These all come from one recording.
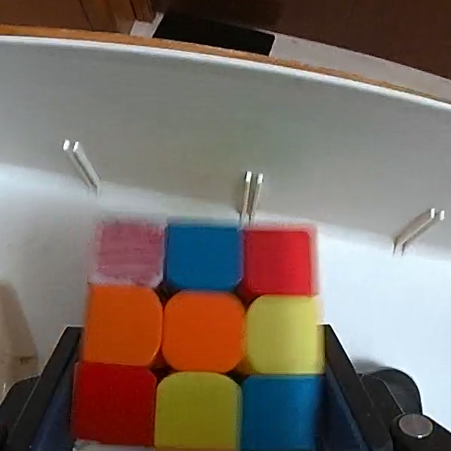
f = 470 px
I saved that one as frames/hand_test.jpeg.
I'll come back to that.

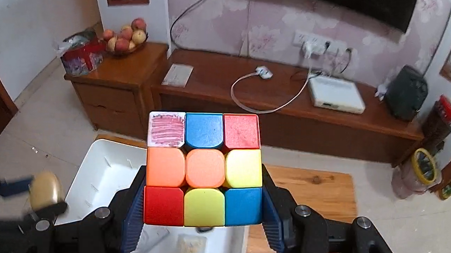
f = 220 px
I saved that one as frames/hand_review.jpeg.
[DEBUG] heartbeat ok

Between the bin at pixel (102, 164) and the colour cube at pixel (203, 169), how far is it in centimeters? 38 centimetres.
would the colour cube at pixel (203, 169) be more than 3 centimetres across Yes.
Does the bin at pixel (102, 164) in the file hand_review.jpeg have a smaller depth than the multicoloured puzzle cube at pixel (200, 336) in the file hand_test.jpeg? No.
